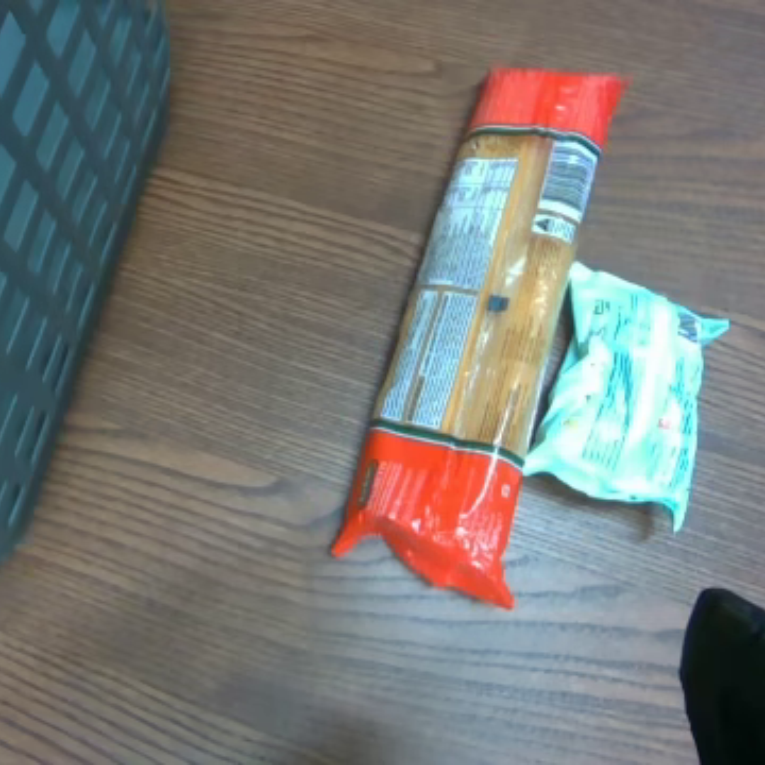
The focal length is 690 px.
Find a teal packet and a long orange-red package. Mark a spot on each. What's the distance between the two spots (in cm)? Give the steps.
Teal packet: pixel (615, 445), depth ≈ 33.4 cm
Long orange-red package: pixel (440, 466), depth ≈ 32.9 cm
Difference across the image ≈ 8.6 cm
Depth difference = 33.4 − 32.9 = 0.5 cm
Distance = √(difference across the image² + depth difference²) = √(8.6² + 0.5²) = 8.6 cm
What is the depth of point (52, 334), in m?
0.330
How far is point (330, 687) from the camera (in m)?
0.339
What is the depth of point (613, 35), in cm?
43.7
